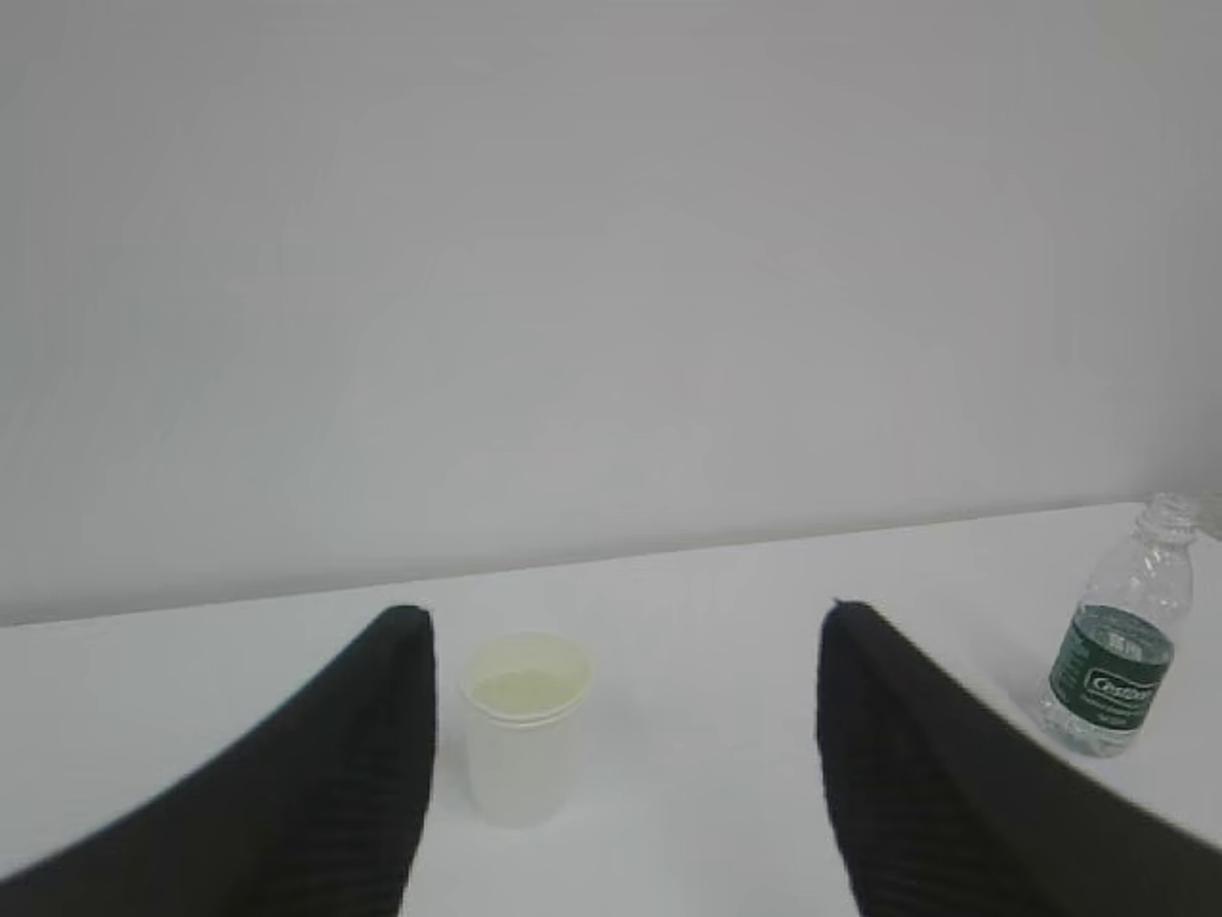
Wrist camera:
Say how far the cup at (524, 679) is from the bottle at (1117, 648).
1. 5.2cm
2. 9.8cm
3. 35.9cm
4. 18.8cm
3. 35.9cm
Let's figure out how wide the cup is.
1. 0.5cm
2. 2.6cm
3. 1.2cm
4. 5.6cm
4. 5.6cm
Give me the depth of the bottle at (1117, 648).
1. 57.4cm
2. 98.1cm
1. 57.4cm
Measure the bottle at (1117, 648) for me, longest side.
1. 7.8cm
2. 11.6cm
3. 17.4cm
3. 17.4cm
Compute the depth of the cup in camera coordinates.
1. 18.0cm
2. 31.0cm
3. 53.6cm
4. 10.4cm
3. 53.6cm
